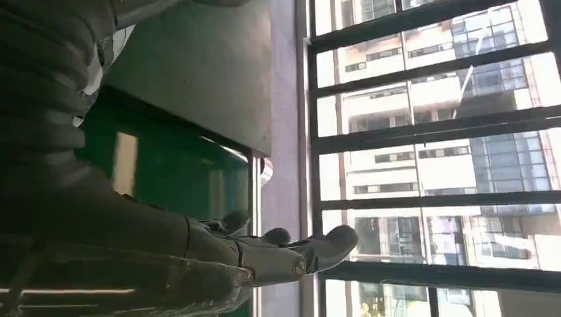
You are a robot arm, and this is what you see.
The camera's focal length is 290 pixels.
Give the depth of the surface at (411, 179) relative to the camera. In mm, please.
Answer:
The camera is 2341mm from the surface at (411, 179).
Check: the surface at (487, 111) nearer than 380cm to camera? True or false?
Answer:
True
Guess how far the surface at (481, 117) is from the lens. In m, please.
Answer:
About 2.191m.
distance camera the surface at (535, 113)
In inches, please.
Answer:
Its depth is about 80.7in.
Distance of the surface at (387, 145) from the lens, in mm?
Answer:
Close to 2458mm.
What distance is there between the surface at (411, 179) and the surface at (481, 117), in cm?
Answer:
That's roughly 70.6cm.
